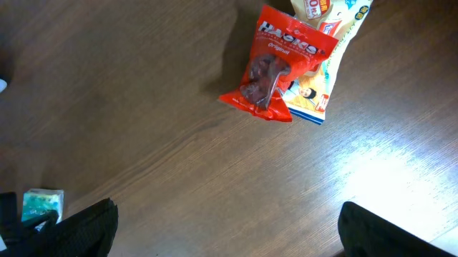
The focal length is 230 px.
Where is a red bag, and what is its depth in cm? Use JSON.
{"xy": [291, 46], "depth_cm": 31.1}
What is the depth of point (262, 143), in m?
0.397
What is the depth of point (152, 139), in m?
0.406
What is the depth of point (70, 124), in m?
0.413
